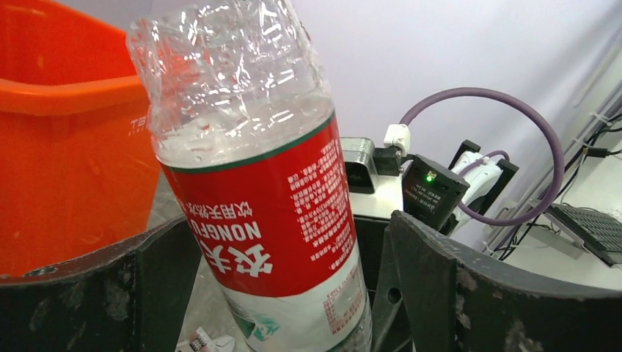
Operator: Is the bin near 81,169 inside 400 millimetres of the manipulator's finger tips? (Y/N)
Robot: Y
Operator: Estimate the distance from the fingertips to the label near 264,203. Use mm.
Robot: 60 millimetres
